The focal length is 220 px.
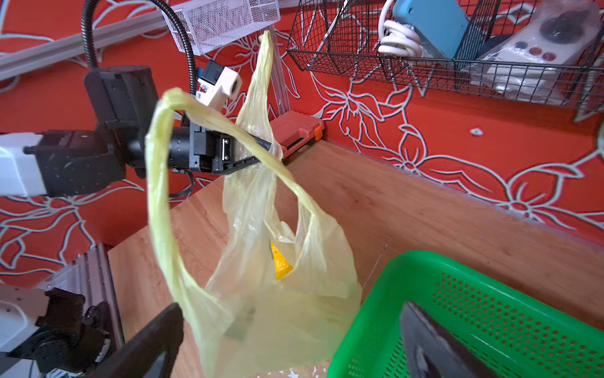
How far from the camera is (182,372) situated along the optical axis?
382mm

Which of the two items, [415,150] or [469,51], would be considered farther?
[415,150]

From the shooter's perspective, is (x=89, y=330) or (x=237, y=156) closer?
(x=237, y=156)

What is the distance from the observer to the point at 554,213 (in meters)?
0.461

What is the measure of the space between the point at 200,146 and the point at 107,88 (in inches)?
4.48

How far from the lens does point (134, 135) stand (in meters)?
0.276

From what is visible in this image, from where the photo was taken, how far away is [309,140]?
2.513 feet

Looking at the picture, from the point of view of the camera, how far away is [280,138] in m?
0.753

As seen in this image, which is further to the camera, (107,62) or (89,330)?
(107,62)

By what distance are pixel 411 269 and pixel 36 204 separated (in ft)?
2.733

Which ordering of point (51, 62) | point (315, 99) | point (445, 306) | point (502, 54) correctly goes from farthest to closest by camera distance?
point (315, 99) > point (51, 62) > point (445, 306) > point (502, 54)

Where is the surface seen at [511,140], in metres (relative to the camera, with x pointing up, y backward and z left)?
(0.088, -0.451, -0.404)

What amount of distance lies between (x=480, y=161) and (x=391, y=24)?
0.369 m

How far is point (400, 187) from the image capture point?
1.940 feet

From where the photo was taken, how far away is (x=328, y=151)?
0.756 m

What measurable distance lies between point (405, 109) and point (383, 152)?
14.2 centimetres

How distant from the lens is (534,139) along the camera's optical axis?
43.0cm

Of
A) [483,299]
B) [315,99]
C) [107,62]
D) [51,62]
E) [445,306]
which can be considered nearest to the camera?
[483,299]

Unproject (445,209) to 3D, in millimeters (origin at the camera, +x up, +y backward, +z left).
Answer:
(-43, -522, -321)

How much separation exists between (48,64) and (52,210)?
0.326m

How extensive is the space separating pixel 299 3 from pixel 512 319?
2.345 feet

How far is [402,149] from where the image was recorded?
2.061 ft

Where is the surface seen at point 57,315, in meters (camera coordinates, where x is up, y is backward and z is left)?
(-0.186, -0.337, 0.384)
